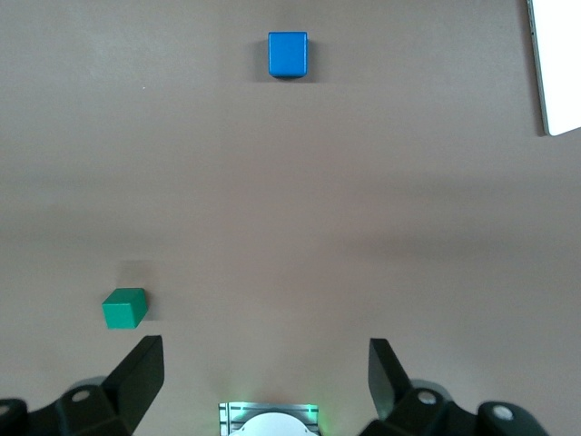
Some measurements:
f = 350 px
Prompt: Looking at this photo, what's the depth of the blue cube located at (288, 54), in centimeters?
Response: approximately 44 cm

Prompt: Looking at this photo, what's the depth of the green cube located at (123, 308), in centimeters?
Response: approximately 57 cm

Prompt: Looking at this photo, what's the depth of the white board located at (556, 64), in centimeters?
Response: approximately 49 cm

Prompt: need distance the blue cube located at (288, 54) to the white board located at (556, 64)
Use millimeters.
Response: approximately 377 mm

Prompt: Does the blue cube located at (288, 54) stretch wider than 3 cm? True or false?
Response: true

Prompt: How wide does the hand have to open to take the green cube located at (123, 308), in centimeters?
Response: approximately 7 cm

